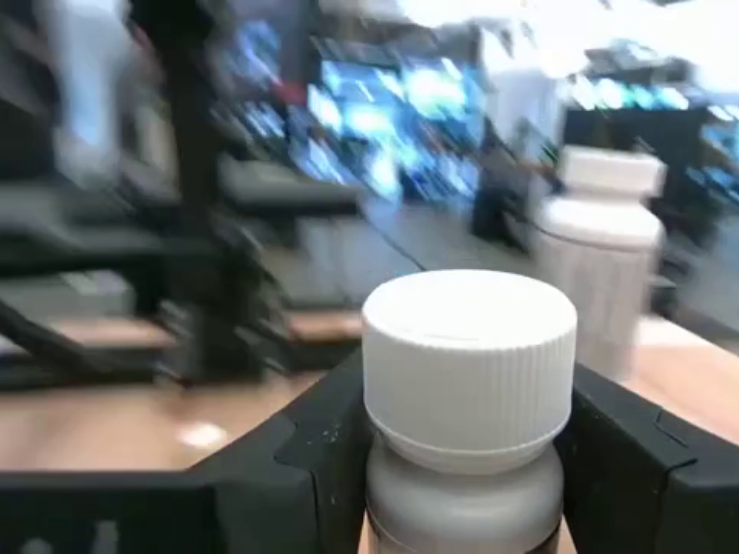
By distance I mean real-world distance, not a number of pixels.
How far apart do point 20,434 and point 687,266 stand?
476.4 centimetres

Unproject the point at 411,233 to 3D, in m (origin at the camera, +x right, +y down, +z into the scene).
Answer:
(0.439, -0.444, 5.047)

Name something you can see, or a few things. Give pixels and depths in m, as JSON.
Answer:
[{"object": "ribbed white cap", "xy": [467, 367], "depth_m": 0.067}, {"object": "large white bottle", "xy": [601, 245], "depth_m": 0.248}]

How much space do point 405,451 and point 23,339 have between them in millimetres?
550

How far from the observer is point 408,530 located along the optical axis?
0.248 ft

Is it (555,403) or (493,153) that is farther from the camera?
(493,153)

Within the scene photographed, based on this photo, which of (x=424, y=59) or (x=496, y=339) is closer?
(x=496, y=339)

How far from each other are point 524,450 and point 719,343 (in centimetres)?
337.4

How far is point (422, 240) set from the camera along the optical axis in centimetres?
482.9

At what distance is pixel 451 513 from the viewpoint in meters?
0.072

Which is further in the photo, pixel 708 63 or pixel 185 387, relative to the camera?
pixel 708 63

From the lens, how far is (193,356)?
549mm

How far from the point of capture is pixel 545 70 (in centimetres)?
463.3

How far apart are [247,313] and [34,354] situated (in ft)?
0.669

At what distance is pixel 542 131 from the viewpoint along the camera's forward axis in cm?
472.8

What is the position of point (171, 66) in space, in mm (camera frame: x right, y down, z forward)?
(-172, -185, 454)

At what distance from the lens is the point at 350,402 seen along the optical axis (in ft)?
0.258

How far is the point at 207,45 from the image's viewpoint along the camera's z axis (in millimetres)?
452
